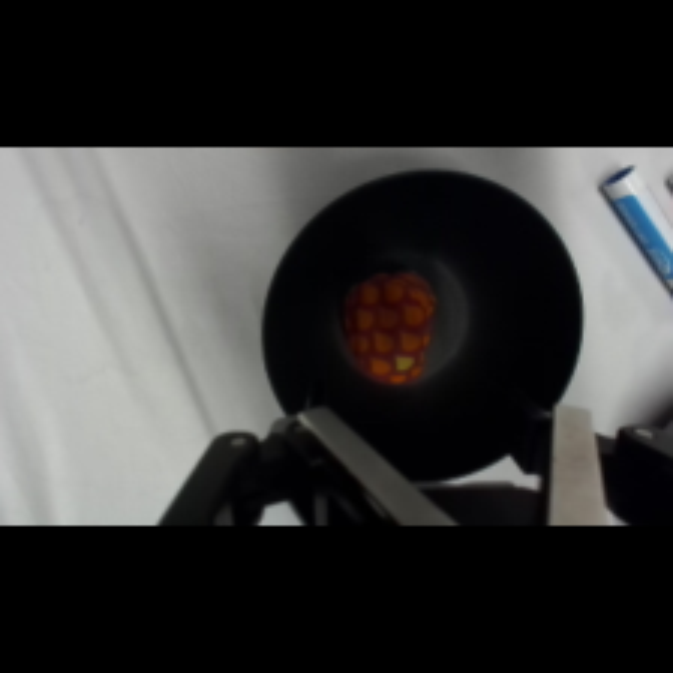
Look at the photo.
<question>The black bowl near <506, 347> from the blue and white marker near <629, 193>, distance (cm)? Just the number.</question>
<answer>12.0</answer>
